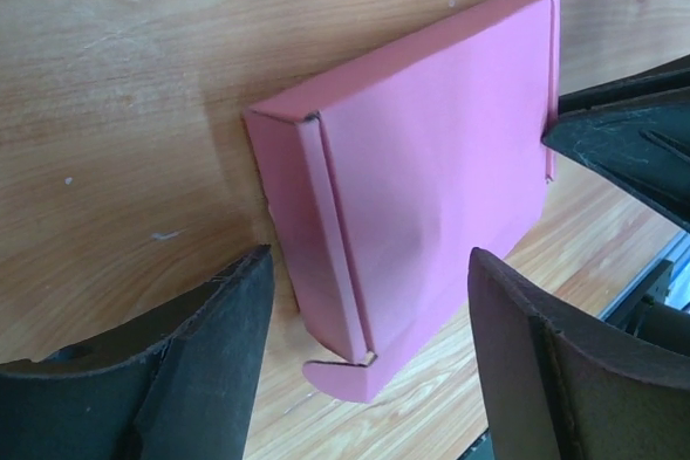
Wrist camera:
- How far ahead of the fingertips, along the gripper's axis, is the pink paper box at pixel <407, 163>? No need to be exact. Say it as you would aloud.
- Seventeen millimetres
- Would lining up on the pink paper box at pixel <407, 163> mean heading right? (Y/N)
- Y
